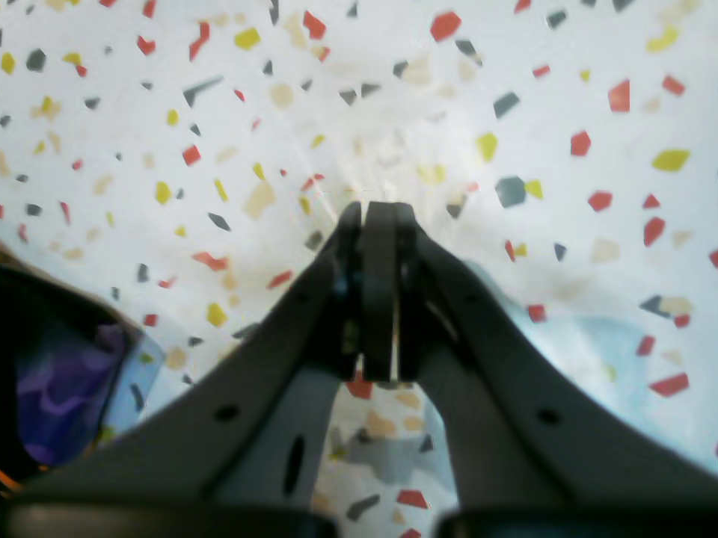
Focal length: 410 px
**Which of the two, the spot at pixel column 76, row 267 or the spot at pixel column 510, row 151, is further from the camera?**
the spot at pixel column 76, row 267

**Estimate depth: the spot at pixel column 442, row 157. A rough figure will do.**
182 mm

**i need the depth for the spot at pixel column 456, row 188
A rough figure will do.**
181 mm

